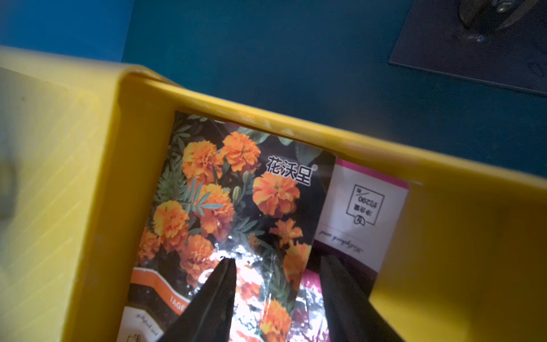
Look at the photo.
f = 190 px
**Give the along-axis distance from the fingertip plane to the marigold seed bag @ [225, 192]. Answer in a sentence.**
The marigold seed bag @ [225, 192] lies ahead of the gripper tips, along the gripper axis, by 2.6 cm.

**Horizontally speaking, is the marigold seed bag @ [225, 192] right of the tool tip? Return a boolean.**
False

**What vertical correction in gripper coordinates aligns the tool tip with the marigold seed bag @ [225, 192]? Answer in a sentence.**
The TCP, moving up or down in the gripper's frame to center on the marigold seed bag @ [225, 192], needs to go 2.7 cm up.

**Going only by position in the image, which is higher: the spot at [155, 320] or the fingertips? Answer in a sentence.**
The fingertips are higher in the image.

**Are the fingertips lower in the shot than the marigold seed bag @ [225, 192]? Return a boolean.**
True.

